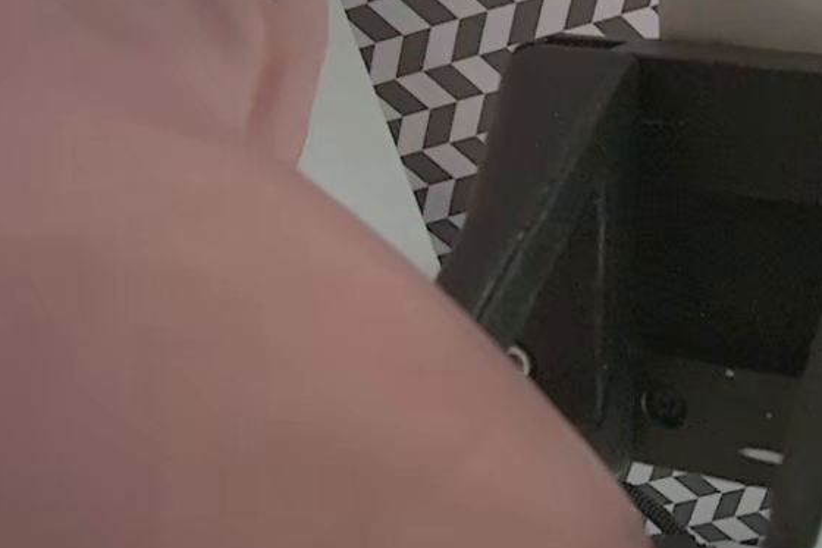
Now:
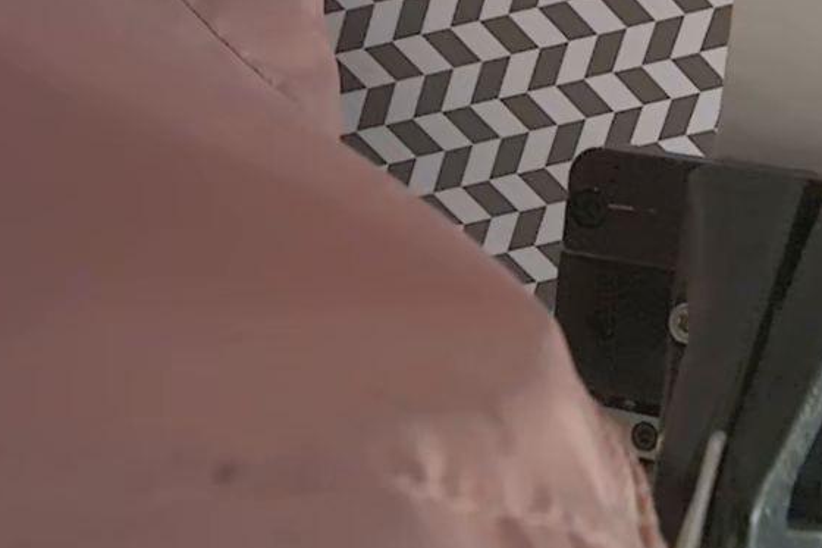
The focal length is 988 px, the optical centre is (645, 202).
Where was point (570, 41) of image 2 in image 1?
out of view
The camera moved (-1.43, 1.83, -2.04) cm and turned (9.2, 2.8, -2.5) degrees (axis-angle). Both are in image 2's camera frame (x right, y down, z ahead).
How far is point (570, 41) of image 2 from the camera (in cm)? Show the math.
Match in image 1: out of view, so can't triangulate
Depth ≈ 64.0 cm
